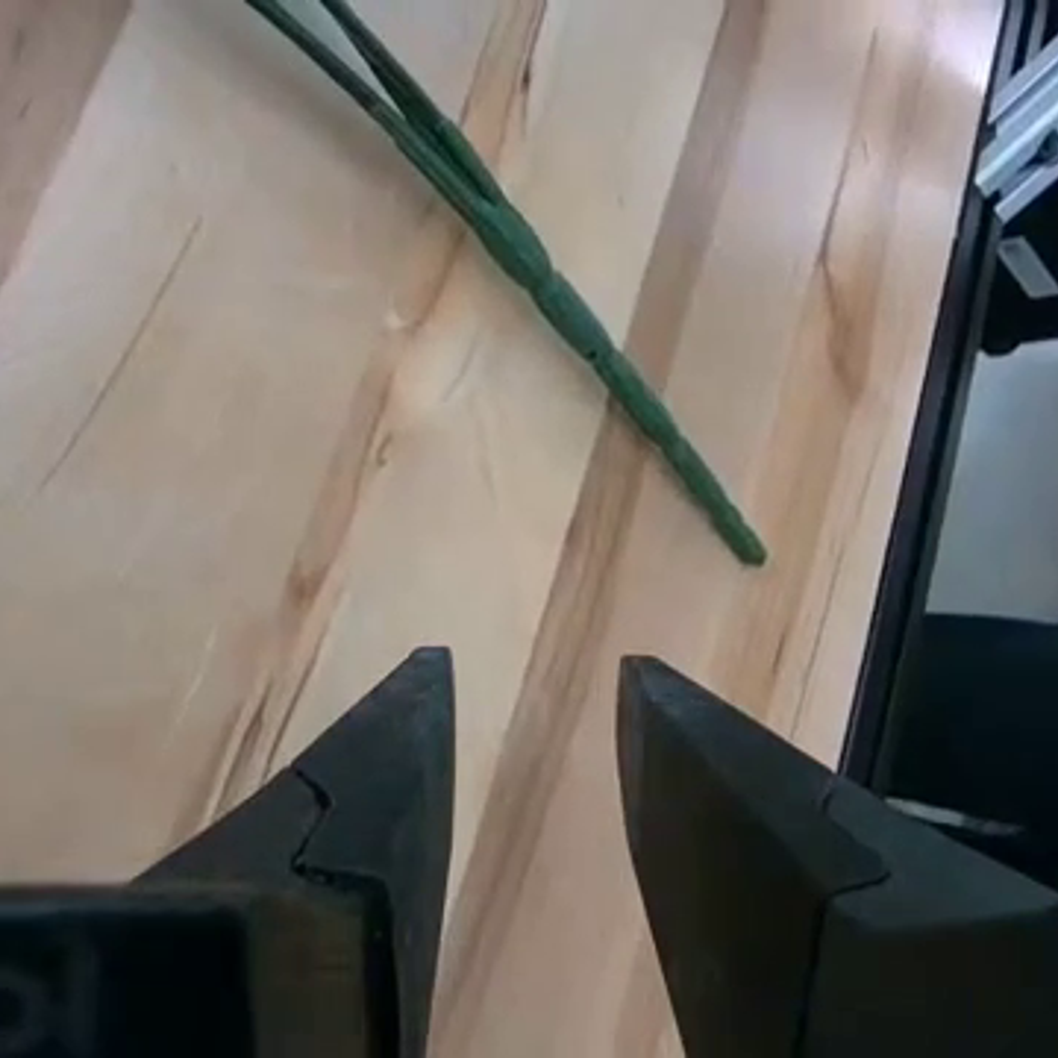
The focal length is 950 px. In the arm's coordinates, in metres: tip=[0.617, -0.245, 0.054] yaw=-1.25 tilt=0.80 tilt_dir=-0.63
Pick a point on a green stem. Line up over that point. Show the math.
Green stem: pixel (530, 265)
Where the gripper would land: (395, 687)
Offset right in the image ≈ 0.019 m
Offset up in the image ≈ 0.062 m
Image right, in the arm's axes = (cos(yaw), sin(yaw)) = (cos(-1.25), sin(-1.25)) = (0.315, -0.949)
Image up, in the arm's axes = (-sin(yaw), cos(yaw)) = (0.949, 0.315)
Move = offset right · image right + offset up · image up = 0.019 · (0.315, -0.949) + 0.062 · (0.949, 0.315) = (0.065, 0.001) m
Target = tip + move = (0.617, -0.245) + (0.065, 0.001) = (0.682, -0.244) m
Length of the move = √(0.065² + 0.001²) = 0.065 m
Already lined up (within 0.02 m)? 0.065 ≥ 0.02, so no
